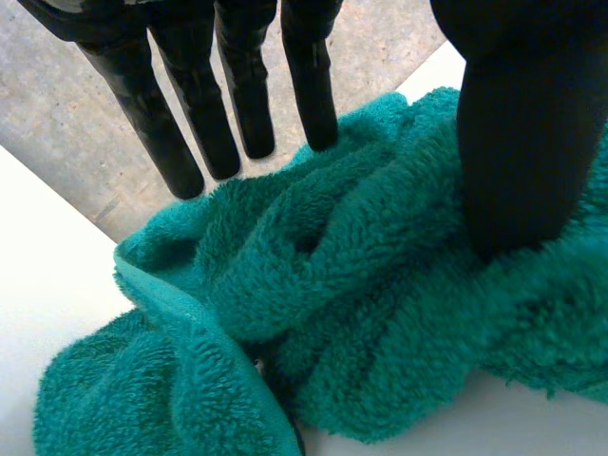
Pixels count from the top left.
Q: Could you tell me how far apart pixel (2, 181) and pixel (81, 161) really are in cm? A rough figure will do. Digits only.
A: 9
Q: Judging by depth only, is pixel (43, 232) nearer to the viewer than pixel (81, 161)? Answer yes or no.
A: Yes
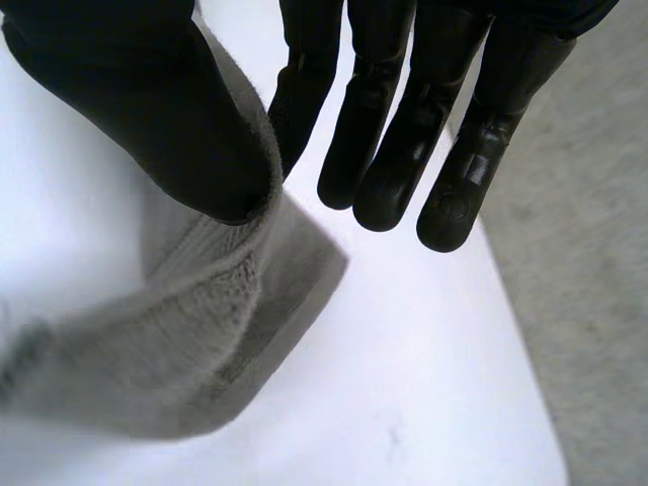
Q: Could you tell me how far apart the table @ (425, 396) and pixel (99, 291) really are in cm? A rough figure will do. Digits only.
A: 36
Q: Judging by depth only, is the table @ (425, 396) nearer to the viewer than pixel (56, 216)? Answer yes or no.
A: No
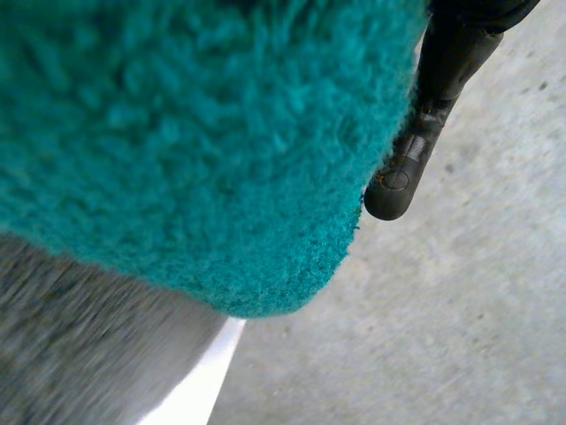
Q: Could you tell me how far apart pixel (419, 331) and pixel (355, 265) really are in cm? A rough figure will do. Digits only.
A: 14
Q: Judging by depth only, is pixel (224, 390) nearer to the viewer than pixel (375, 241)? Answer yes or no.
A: No
